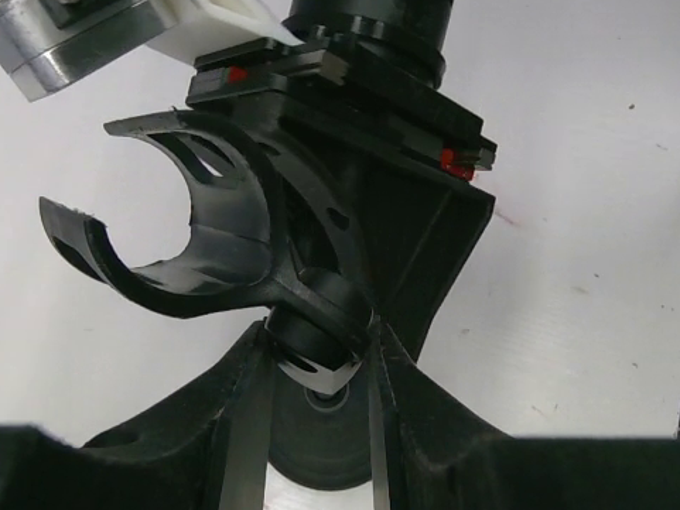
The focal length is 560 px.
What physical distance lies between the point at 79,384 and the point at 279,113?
0.344m

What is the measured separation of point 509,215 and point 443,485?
1.356ft

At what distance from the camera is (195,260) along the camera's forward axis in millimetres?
131

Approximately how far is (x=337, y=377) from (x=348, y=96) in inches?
3.18

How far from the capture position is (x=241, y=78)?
0.163 meters

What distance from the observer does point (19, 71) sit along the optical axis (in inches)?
5.50

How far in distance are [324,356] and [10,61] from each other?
106 mm

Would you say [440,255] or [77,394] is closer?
[440,255]

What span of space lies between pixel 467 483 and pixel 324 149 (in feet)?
0.428

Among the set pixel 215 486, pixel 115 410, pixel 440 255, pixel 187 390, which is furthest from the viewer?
pixel 115 410

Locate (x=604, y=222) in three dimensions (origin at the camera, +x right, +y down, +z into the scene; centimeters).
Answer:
(20.7, -2.5, 43.0)

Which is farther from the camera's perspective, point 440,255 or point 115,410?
point 115,410

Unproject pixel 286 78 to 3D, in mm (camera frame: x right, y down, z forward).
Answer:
(-14, -46, 147)

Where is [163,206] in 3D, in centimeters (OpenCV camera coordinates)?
(-14.2, -3.9, 44.8)

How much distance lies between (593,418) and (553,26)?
0.331 meters

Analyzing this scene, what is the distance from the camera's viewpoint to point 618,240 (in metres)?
0.425

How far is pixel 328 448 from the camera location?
0.377 meters

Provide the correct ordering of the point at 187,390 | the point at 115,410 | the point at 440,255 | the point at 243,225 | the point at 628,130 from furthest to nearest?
the point at 628,130
the point at 115,410
the point at 440,255
the point at 243,225
the point at 187,390

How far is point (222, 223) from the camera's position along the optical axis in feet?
0.417

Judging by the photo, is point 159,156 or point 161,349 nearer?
point 161,349

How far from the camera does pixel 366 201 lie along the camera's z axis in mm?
175

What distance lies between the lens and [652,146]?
0.447 metres

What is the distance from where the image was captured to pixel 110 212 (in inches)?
17.63
